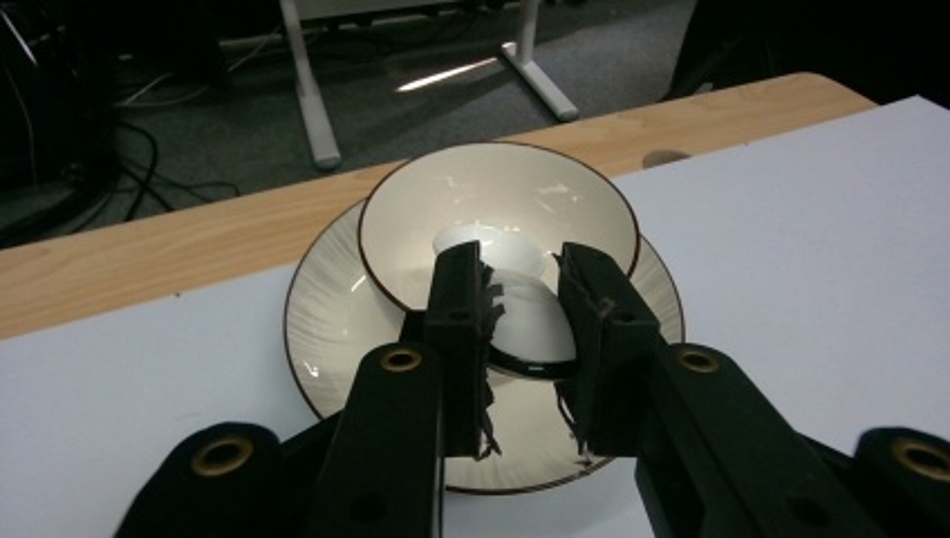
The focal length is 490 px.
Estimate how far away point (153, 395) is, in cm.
22.2
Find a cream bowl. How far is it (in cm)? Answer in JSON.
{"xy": [509, 187], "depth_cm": 24.0}
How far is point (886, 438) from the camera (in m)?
0.06
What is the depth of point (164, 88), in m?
1.61
